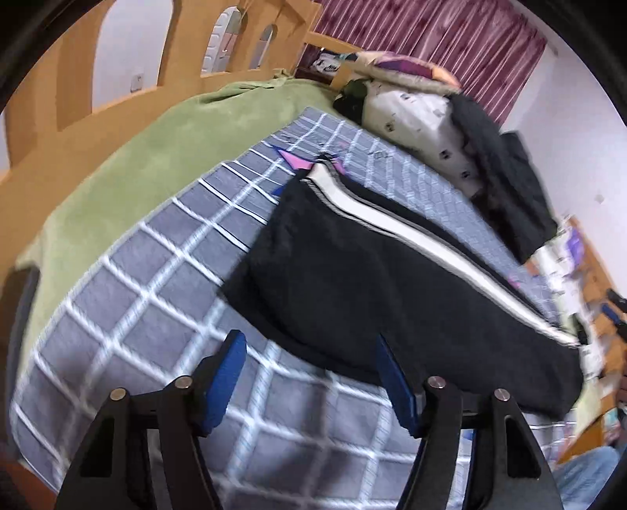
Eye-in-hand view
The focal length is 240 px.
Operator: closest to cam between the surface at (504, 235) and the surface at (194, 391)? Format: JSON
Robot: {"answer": "surface at (194, 391)"}
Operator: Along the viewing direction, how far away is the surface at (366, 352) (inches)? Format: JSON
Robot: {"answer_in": 6.0}
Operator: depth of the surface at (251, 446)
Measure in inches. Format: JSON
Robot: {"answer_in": 3.7}
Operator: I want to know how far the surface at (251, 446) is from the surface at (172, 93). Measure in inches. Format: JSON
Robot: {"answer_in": 17.1}
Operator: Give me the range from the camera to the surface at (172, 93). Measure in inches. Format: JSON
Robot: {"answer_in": 9.9}
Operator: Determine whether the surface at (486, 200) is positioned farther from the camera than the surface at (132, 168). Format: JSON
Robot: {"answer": true}
